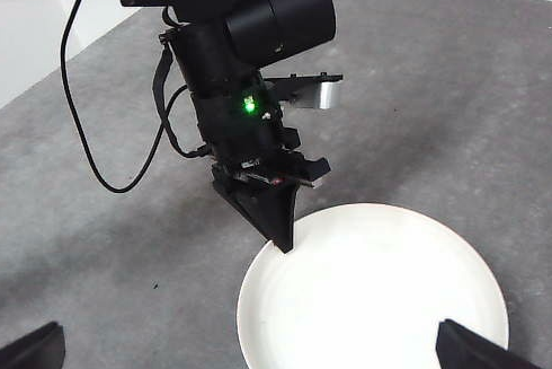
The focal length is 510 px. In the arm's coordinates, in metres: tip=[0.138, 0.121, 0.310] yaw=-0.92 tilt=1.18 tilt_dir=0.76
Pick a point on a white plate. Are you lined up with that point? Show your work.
White plate: at (376, 324)
Spot straight below the gripper: below the image
Gap right in the image ~ 0.038 m
Gap up in the image ~ 0.174 m
Image right, in the arm's axes = (cos(yaw), sin(yaw)) = (cos(-0.92), sin(-0.92)) = (0.606, -0.796)
Image up, in the arm's axes = (-sin(yaw), cos(yaw)) = (0.796, 0.606)
Move = gap right * image right + gap up * image up = 0.038 * (0.606, -0.796) + 0.174 * (0.796, 0.606) = (0.162, 0.075) m
New position = tip + move = (0.138, 0.121) + (0.162, 0.075) = (0.300, 0.196) m
Length of the move = sqrt(0.162**2 + 0.075**2) = 0.179 m
Lined up (within 0.02 m)? 0.179 >= 0.02, so no
